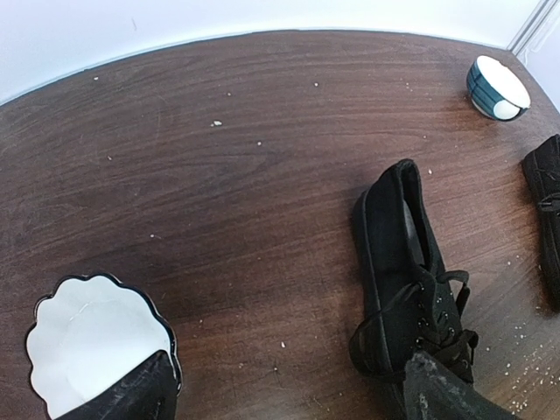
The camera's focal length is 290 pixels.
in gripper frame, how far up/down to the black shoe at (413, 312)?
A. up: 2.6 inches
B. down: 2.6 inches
B
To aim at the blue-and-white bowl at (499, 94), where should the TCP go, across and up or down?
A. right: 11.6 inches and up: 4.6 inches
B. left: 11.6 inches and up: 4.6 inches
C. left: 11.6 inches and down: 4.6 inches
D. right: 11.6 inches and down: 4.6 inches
A
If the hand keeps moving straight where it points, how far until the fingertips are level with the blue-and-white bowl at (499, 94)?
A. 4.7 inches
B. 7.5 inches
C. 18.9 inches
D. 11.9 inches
D
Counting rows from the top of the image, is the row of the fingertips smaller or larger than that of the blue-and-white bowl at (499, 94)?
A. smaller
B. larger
B
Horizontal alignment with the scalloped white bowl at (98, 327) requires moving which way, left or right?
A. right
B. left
B
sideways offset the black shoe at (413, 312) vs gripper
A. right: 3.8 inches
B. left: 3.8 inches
A
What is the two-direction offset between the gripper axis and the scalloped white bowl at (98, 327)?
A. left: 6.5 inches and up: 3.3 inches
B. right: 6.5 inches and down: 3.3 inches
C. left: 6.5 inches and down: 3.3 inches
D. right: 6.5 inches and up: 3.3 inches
C
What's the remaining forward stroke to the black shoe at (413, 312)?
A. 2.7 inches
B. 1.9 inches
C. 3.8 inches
C
